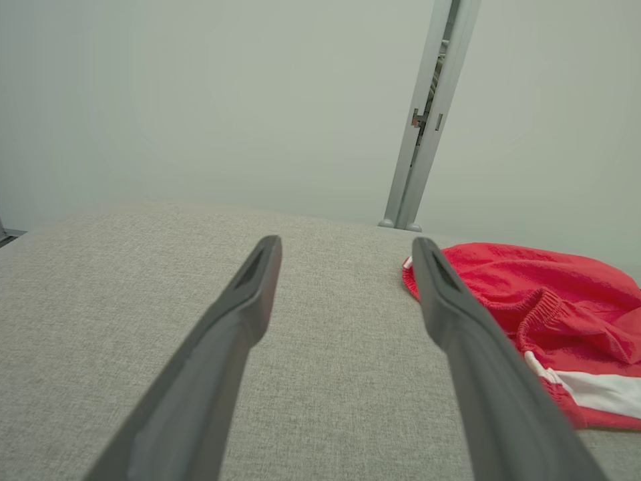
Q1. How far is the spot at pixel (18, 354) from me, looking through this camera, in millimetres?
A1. I'd estimate 225 millimetres.

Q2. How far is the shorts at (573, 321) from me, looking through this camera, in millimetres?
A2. I'd estimate 233 millimetres.

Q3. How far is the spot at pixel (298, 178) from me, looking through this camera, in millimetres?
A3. I'd estimate 744 millimetres.

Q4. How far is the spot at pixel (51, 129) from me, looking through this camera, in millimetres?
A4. I'd estimate 711 millimetres.

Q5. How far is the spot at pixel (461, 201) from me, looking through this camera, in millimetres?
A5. I'd estimate 752 millimetres.

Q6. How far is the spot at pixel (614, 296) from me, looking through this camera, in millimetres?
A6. I'd estimate 280 millimetres.

